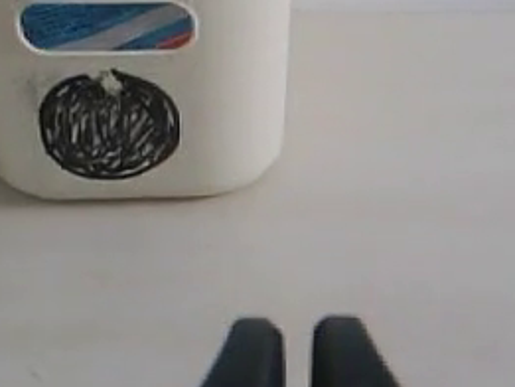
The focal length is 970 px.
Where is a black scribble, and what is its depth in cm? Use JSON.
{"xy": [109, 125], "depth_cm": 46.8}
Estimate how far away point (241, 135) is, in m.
0.49
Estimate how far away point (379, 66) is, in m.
0.62
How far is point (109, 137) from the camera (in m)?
0.47
